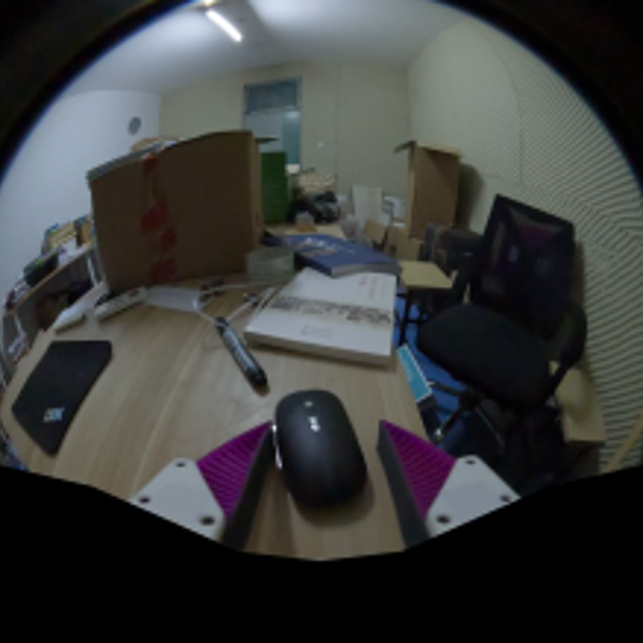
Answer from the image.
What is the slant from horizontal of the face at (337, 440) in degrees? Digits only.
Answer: 18
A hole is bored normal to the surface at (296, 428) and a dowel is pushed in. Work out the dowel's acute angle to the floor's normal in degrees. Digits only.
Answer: 24
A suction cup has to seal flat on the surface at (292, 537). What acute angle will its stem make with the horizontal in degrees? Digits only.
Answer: 90
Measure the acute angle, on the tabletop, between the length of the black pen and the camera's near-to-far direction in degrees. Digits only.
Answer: 37
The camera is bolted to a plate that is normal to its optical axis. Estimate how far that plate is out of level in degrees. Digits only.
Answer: 58
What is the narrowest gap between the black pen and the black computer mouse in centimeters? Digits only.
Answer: 6
